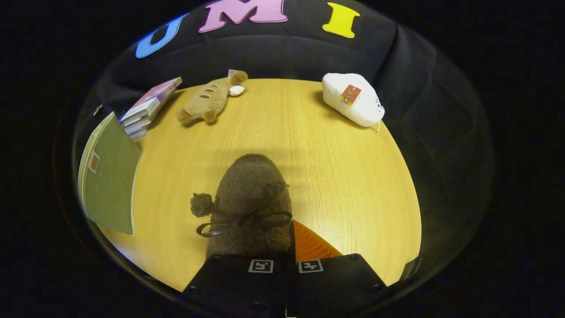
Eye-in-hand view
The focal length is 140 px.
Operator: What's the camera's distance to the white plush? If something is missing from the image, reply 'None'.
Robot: Around 0.234 m.
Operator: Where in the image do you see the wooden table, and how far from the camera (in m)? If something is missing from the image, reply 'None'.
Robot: (344, 177), 0.257 m
